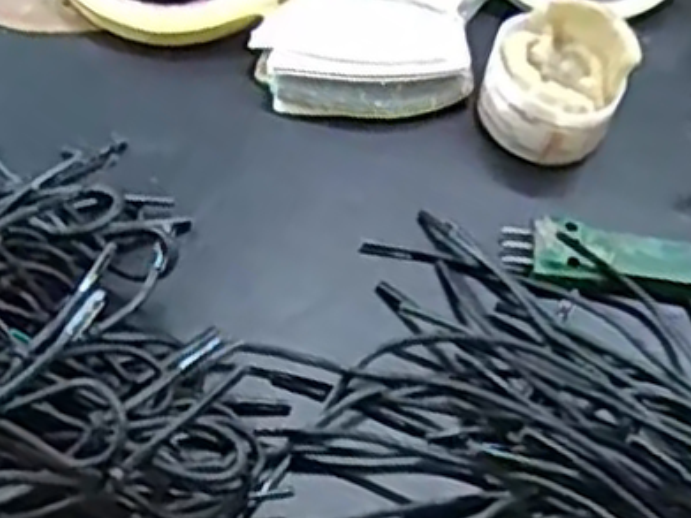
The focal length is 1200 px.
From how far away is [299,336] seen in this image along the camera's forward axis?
346mm

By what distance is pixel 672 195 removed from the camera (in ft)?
1.355

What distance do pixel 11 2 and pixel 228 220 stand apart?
11.6 cm

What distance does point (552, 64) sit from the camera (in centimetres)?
40.1

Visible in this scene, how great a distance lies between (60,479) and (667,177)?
0.236 metres

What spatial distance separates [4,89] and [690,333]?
230 millimetres

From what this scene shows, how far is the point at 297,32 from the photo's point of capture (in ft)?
1.325

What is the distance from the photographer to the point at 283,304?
1.160 ft

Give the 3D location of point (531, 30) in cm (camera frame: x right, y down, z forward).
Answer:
(6.1, -7.6, 40.1)

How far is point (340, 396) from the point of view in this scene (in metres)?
0.333

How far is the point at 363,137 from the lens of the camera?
1.323 ft

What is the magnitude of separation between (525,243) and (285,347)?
88mm

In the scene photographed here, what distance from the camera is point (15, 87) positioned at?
15.32 inches

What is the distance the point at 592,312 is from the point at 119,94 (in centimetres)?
16.8

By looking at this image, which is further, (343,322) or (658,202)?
(658,202)

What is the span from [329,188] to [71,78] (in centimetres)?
9.3

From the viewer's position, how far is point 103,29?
0.409 metres

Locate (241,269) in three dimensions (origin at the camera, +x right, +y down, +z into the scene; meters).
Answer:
(-0.031, 0.003, 0.359)

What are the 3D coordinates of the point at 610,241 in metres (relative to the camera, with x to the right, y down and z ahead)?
(0.082, -0.005, 0.374)

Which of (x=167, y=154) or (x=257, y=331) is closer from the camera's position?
(x=257, y=331)

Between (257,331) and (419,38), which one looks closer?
(257,331)
